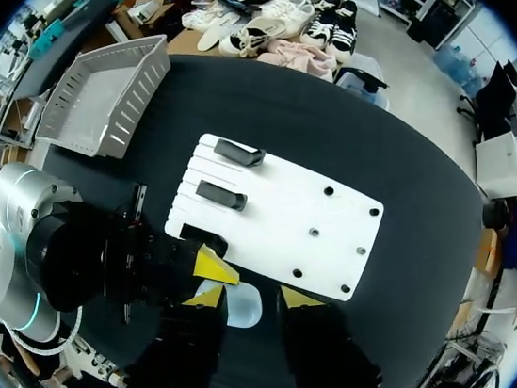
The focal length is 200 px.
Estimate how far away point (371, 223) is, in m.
0.259
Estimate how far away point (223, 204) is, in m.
0.249
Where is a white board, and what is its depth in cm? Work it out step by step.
Pixel: (272, 240)
Opposite edges: (253, 270), (297, 166)
Apparent size = sqrt((297 - 253)**2 + (270 - 166)**2) = 113 px
True size ~ 15.7 cm
Distance = focal length * true size / apparent size = 200 * 15.7 / 113 = 27.8 cm
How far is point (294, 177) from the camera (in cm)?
26.7
